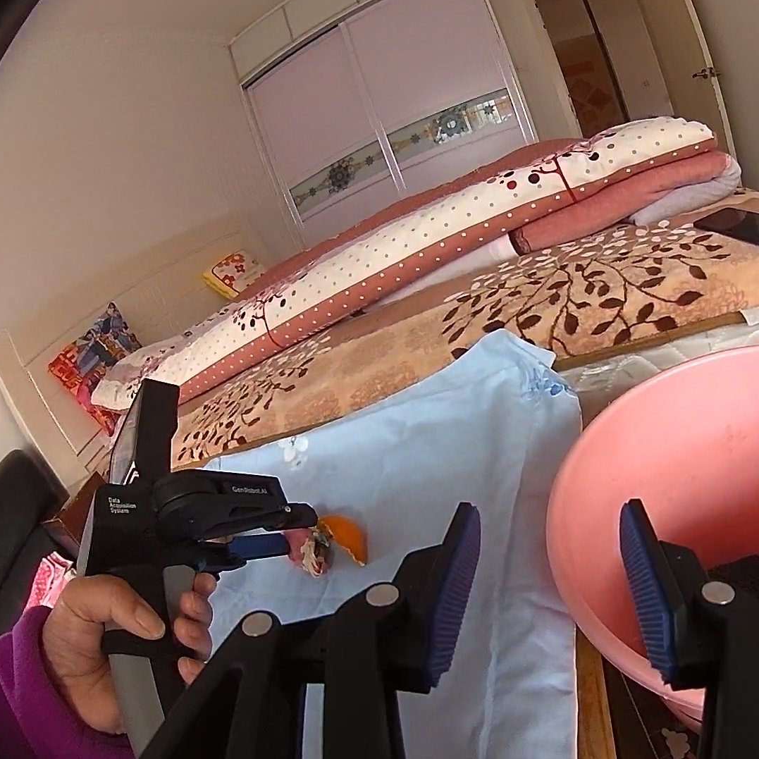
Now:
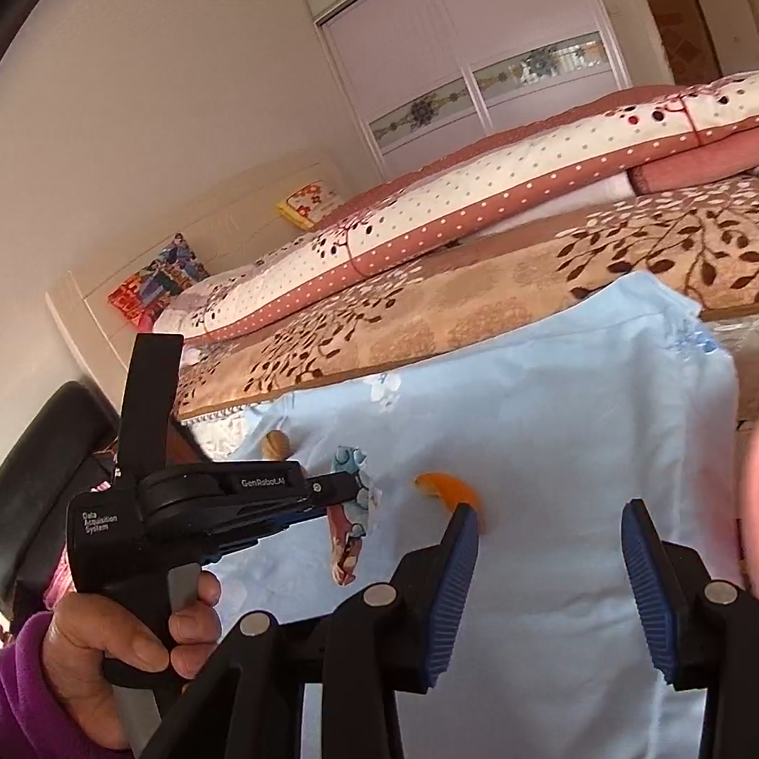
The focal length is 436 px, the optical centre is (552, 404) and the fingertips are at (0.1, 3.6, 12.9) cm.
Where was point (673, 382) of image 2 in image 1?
[524, 425]
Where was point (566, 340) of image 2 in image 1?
[441, 397]
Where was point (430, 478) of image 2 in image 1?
[328, 521]
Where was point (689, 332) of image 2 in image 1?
[538, 379]
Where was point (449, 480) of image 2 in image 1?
[343, 522]
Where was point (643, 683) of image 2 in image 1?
[481, 668]
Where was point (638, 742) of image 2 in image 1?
[477, 715]
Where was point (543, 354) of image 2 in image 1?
[422, 411]
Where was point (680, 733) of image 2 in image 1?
[509, 704]
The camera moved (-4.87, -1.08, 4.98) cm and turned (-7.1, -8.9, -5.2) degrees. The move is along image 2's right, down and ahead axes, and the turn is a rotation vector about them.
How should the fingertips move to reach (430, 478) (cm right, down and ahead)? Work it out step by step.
Same point in image 1: (328, 521)
Lens distortion: too large to triangulate
Estimated depth ~ 26.2 cm
Right of the camera ~ -7.6 cm
Down from the camera ~ 4.6 cm
Offset = (right, down, depth) - fingertips = (-7.6, 4.6, 26.2) - (0.1, 3.6, 12.9) = (-7.7, 1.0, 13.3) cm
Between the fingers? no
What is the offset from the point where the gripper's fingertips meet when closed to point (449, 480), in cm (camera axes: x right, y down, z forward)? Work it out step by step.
Same point in image 1: (343, 522)
Lens distortion: too large to triangulate
Estimated depth ~ 25.5 cm
Right of the camera ~ -6.2 cm
Down from the camera ~ 4.6 cm
Offset = (right, down, depth) - fingertips = (-6.2, 4.6, 25.5) - (0.1, 3.6, 12.9) = (-6.3, 1.0, 12.6) cm
Between the fingers? no
